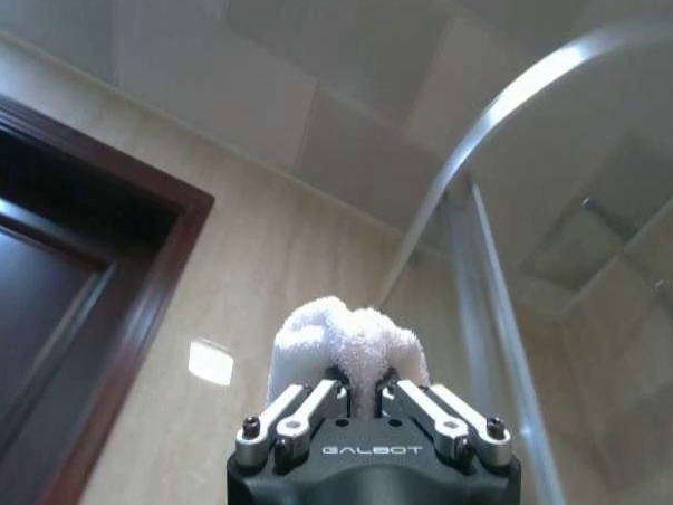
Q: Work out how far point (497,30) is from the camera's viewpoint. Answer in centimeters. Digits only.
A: 101.8
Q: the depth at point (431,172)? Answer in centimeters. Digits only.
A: 127.9
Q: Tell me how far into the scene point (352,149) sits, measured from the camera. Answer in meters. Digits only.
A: 1.296
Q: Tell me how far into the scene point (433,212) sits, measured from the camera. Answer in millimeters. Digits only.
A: 873
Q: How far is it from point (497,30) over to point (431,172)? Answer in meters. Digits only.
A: 0.385
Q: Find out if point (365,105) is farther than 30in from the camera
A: Yes.
